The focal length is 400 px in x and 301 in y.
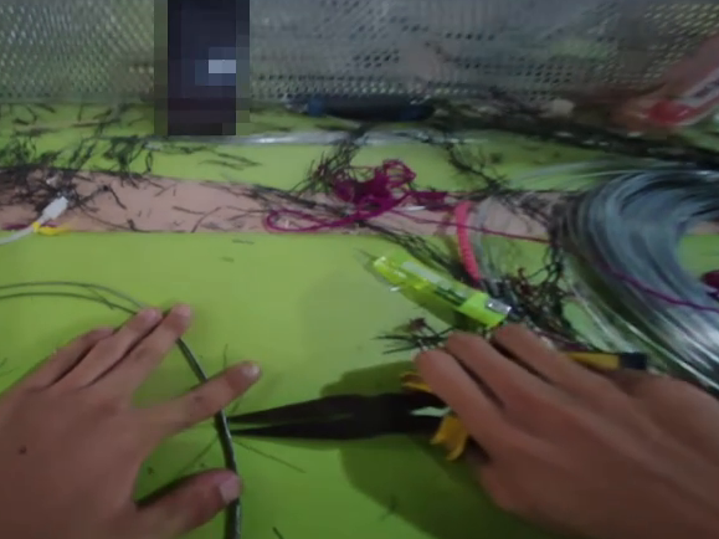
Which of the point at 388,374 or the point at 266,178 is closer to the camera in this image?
the point at 388,374

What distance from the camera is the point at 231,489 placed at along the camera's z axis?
20.0cm

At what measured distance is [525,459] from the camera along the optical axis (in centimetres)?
22.8

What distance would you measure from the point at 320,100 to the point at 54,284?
0.409 m

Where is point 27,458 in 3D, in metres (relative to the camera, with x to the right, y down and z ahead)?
(-0.128, 0.109, 0.144)

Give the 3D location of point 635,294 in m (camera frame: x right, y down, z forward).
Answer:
(0.160, 0.015, 0.385)

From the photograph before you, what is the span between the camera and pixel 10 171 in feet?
0.865

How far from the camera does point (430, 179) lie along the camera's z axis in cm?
44.0

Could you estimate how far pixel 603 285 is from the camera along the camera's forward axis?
394 mm

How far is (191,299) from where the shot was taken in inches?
10.19

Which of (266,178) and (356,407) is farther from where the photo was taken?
(266,178)

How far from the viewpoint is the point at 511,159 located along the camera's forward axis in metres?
0.508

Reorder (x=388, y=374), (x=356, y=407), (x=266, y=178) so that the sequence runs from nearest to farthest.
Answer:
(x=356, y=407) → (x=388, y=374) → (x=266, y=178)

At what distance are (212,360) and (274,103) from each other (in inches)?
16.05

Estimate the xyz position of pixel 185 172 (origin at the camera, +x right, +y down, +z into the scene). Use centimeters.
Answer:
(-14.4, -11.5, 34.5)

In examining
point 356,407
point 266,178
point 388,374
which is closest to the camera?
point 356,407

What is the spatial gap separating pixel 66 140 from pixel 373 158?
0.310m

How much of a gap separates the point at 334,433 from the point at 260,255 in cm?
14.3

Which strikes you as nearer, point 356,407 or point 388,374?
point 356,407

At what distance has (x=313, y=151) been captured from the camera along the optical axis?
1.363 feet

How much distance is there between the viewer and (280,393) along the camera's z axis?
24.5cm

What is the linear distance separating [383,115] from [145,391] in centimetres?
45.8

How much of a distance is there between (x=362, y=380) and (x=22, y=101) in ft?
1.602
